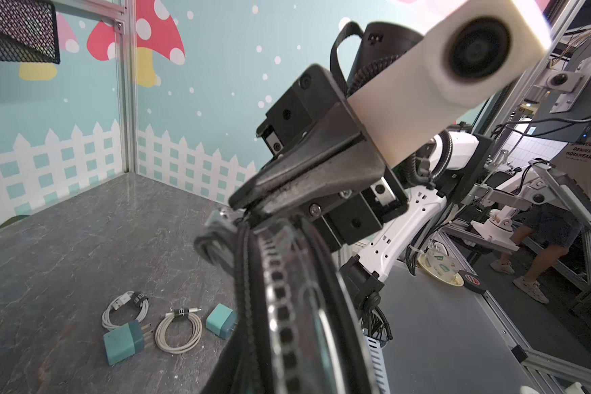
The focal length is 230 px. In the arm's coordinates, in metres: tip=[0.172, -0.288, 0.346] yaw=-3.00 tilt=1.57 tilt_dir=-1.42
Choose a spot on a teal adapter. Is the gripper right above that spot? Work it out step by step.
Teal adapter: at (127, 339)
Going straight down, the gripper lands: below the picture
Error right in the picture ≈ -0.179 m
Error up in the picture ≈ 0.156 m
Picture right, in the arm's axes = (cos(yaw), sin(yaw)) = (cos(-3.00), sin(-3.00)) = (-0.990, -0.141)
Picture up, in the arm's axes = (-sin(yaw), cos(yaw)) = (0.141, -0.990)
Move = error right * picture right + error up * picture up = -0.179 * (-0.990, -0.141) + 0.156 * (0.141, -0.990) = (0.199, -0.129) m
Target = tip + move = (0.172, -0.288) + (0.199, -0.129) = (0.371, -0.417) m
Length of the move = sqrt(0.199^2 + (-0.129)^2) = 0.237 m
Lined up (within 0.02 m)? 0.237 >= 0.02, so no
